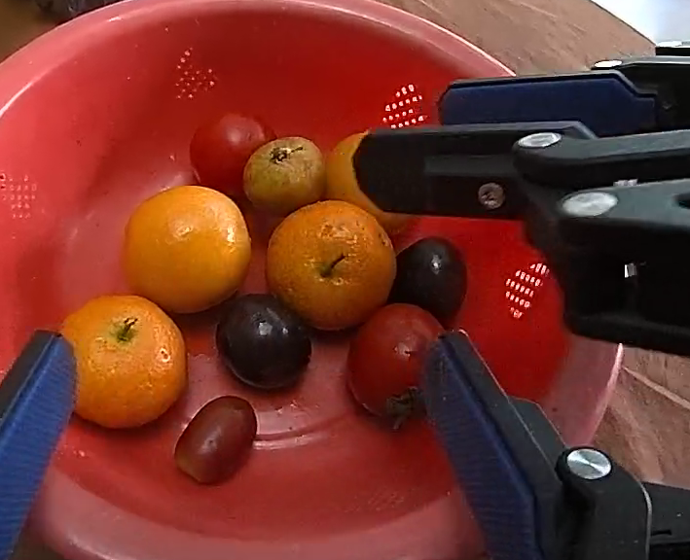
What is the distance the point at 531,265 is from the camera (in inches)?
6.88

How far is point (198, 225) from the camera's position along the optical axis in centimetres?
16.6

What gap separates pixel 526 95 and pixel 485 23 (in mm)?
205

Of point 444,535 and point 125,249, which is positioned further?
point 125,249

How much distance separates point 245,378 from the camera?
168mm

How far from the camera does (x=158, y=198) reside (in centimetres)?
16.7

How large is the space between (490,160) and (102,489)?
10.1 centimetres

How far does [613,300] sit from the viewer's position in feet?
0.27

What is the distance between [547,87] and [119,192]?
14.5 centimetres

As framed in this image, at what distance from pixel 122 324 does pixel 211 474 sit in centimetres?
4.6

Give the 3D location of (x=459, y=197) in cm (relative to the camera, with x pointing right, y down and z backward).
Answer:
(2.4, -1.6, -12.0)

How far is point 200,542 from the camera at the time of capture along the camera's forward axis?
102mm

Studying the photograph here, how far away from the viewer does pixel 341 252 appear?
0.557 ft

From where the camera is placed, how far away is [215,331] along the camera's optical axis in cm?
18.4

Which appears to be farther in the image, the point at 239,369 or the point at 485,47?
the point at 485,47

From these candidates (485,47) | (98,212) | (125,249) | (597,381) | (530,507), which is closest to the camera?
(530,507)

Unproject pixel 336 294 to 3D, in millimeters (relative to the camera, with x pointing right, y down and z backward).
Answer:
(-2, 4, -171)

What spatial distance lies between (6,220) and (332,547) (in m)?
0.13

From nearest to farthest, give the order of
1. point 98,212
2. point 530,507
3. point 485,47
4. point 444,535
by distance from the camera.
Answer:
point 530,507
point 444,535
point 98,212
point 485,47

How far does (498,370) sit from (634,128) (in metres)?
0.07

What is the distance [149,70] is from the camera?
0.19 meters

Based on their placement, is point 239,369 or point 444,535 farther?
point 239,369

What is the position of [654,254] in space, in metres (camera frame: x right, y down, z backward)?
(0.040, -0.002, -0.071)
